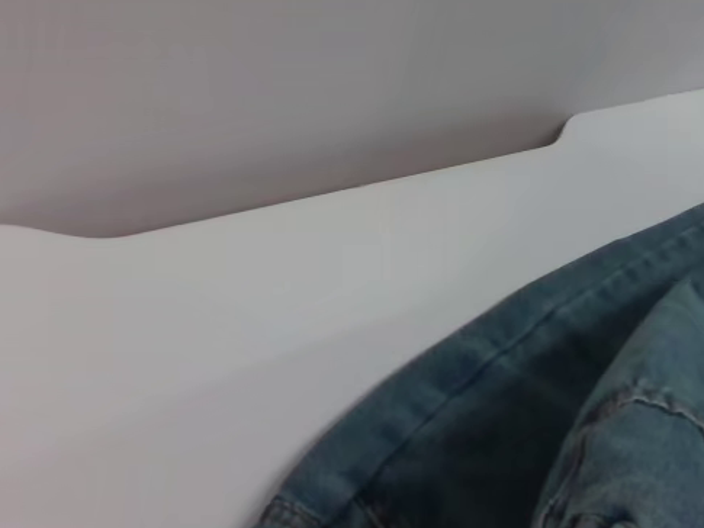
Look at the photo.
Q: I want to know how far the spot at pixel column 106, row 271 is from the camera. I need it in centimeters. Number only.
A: 39.8
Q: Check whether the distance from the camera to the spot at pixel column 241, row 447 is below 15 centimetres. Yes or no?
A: No
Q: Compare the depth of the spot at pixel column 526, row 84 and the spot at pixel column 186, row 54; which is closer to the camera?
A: spot at pixel column 186, row 54
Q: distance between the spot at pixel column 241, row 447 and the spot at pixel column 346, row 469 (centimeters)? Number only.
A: 4.2
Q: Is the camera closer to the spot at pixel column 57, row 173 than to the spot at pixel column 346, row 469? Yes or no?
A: No
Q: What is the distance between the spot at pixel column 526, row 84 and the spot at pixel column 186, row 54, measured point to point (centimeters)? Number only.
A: 24.9
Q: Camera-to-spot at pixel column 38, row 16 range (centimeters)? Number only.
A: 34.3
